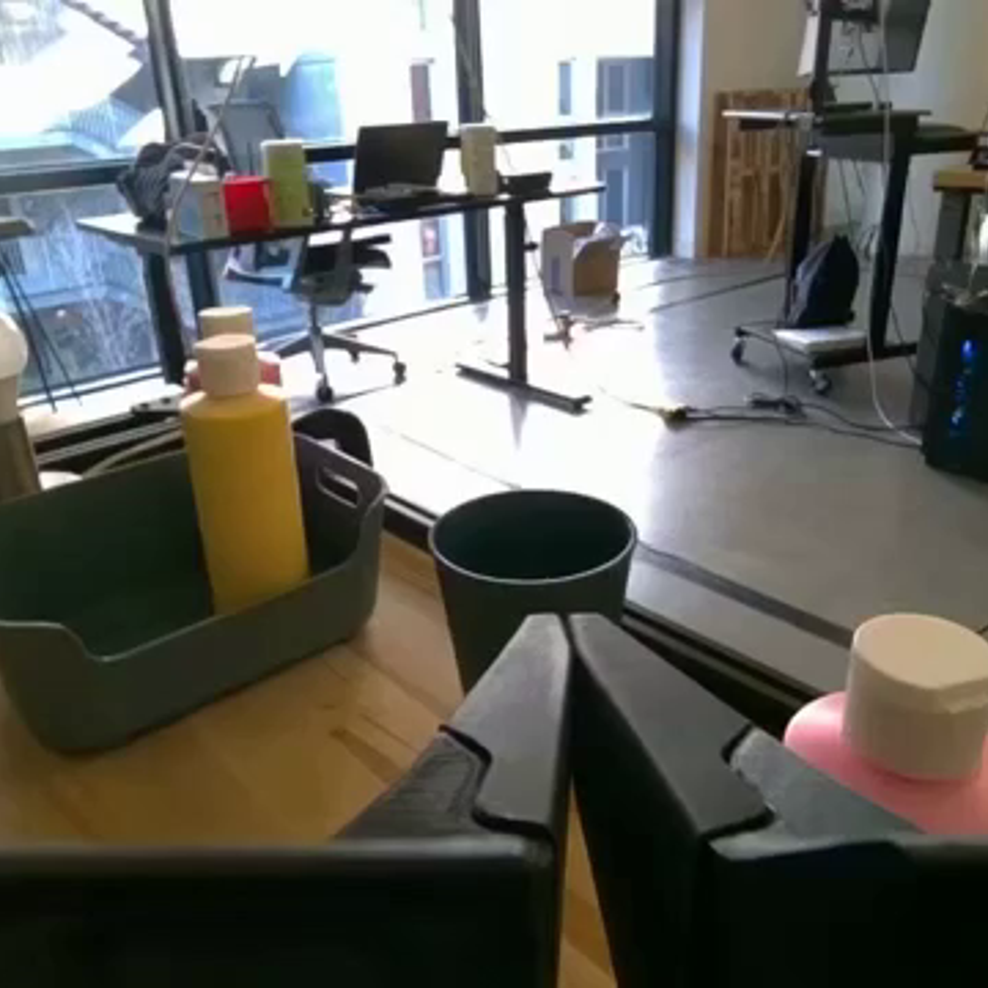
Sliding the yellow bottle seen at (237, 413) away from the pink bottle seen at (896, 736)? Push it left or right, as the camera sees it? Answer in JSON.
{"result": "left"}

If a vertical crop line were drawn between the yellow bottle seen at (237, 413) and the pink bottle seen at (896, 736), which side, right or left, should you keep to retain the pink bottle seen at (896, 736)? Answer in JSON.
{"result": "right"}

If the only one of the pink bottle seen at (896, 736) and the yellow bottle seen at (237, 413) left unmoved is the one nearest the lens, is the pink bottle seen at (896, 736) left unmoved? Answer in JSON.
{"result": "yes"}

